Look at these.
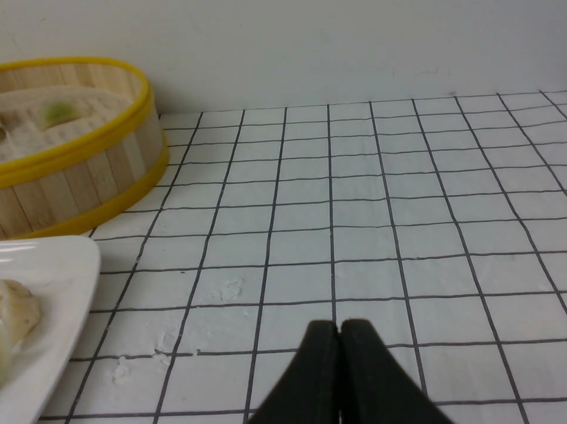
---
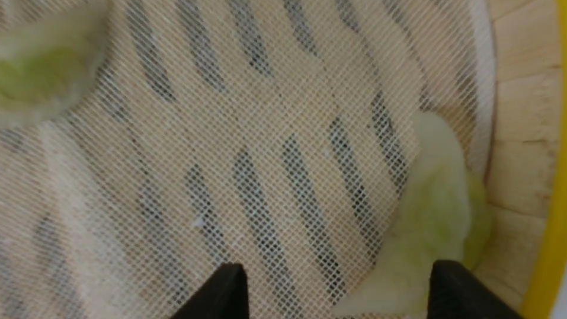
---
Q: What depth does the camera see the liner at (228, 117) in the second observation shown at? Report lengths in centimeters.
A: 15.3 centimetres
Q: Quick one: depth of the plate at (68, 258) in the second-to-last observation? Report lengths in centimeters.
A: 39.5 centimetres
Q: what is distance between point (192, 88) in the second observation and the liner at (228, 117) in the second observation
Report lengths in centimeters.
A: 1.2 centimetres
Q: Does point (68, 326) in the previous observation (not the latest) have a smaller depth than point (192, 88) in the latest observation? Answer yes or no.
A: No
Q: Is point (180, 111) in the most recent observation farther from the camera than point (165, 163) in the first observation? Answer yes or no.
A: No
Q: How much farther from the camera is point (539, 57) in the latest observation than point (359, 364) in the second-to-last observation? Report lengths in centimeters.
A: 3.5 centimetres
